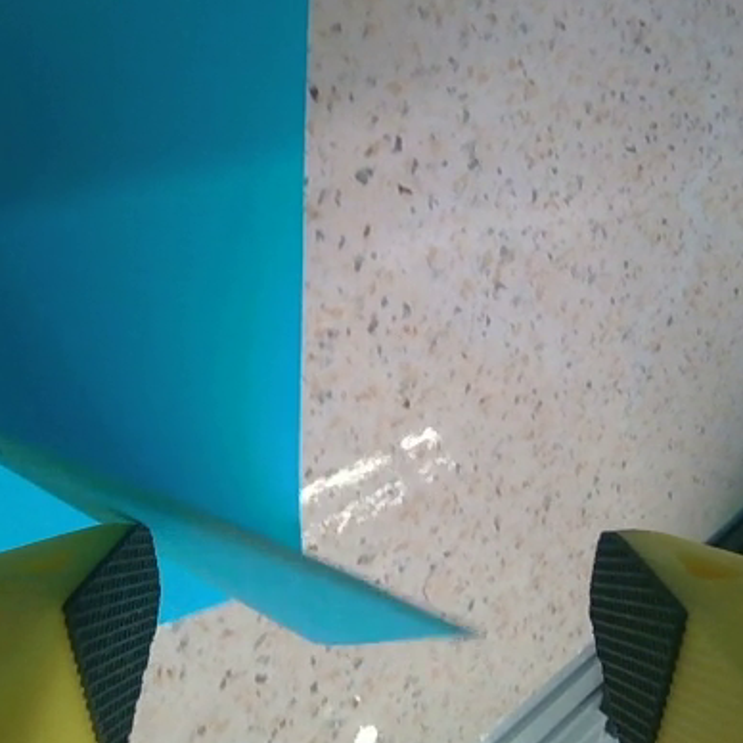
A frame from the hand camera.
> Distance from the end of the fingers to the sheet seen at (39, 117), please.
approx 7.6 centimeters
